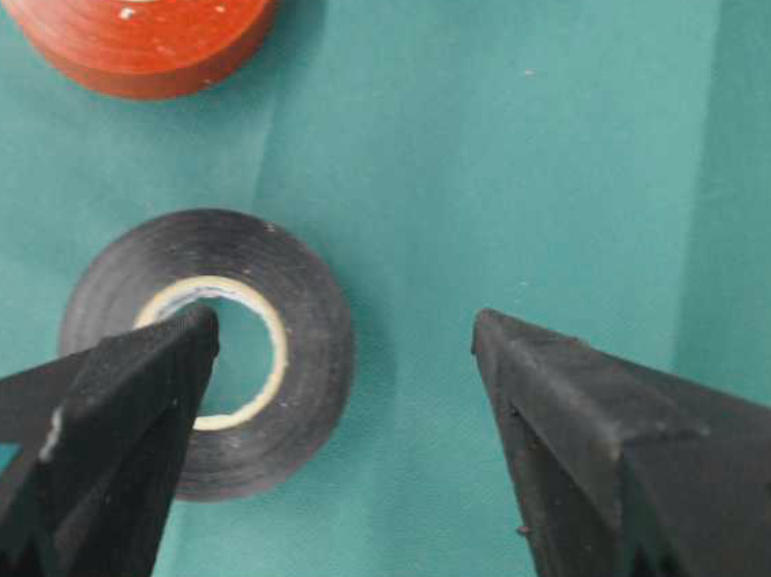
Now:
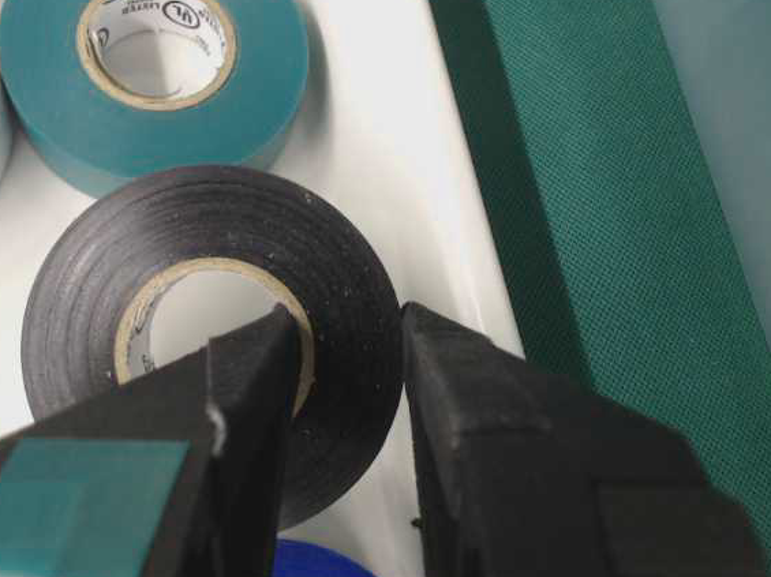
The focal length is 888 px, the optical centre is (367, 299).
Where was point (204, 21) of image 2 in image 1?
out of view
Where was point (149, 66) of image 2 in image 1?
out of view
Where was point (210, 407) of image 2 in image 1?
on the gripper
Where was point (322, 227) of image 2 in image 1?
moved
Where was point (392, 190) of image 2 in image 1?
out of view
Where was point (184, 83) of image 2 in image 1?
out of view
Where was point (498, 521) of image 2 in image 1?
on the gripper
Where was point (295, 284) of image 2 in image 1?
moved
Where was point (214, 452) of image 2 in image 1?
on the gripper
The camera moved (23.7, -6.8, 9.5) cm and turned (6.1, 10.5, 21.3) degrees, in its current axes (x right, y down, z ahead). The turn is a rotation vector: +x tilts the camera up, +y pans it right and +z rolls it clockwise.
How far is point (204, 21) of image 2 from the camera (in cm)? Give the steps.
Match in image 1: out of view, so can't triangulate
Estimated depth ≈ 22.4 cm
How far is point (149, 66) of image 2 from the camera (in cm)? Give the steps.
Match in image 1: out of view, so can't triangulate
Estimated depth ≈ 23.0 cm
